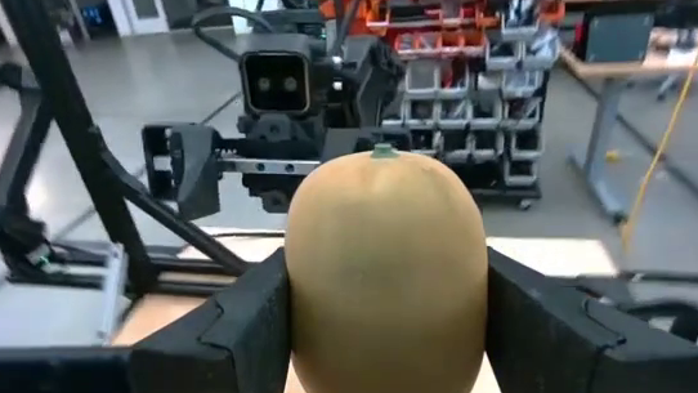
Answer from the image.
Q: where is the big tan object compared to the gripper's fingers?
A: it's held between the two black gripper fingers.
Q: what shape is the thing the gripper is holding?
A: rounded, like a fat oval
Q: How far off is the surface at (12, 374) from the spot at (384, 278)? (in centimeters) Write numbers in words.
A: Six centimetres.
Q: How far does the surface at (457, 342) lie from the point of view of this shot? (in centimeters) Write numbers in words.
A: Eight centimetres.
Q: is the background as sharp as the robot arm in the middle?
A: no, the background looks blurrier than the arm.
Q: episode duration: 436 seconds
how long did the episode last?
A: the episode lasted 436 seconds.
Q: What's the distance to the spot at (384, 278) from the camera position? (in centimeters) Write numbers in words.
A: Eight centimetres.
